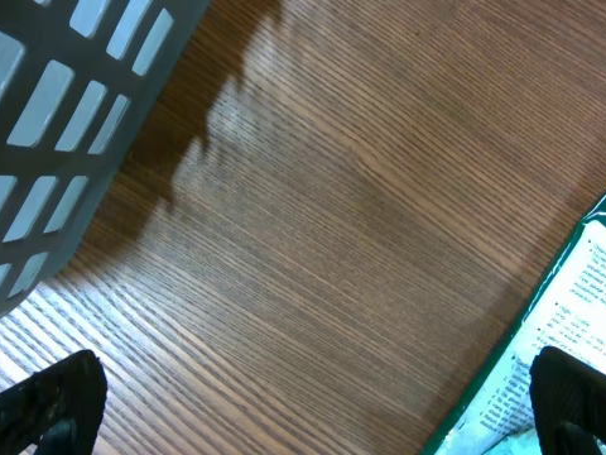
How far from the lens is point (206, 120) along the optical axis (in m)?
0.212

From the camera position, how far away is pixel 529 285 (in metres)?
0.203

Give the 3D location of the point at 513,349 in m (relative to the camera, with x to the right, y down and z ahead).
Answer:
(0.102, 0.059, 0.194)

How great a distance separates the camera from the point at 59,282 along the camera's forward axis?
0.223 meters

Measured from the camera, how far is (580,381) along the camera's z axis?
0.248 feet

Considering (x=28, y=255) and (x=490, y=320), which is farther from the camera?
(x=490, y=320)

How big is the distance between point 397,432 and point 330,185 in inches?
5.29

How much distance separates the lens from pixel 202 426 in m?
0.221

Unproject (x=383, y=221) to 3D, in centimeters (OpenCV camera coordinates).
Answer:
(4.1, -0.3, 20.7)

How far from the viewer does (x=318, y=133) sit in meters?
0.208

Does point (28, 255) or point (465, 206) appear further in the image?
point (465, 206)

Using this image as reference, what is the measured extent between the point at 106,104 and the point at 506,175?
18.7 centimetres

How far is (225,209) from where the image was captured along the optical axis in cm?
21.3

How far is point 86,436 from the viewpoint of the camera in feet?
0.289

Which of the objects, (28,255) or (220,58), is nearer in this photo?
(28,255)

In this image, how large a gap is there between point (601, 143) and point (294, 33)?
16.3 centimetres

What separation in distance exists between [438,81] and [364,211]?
0.245ft
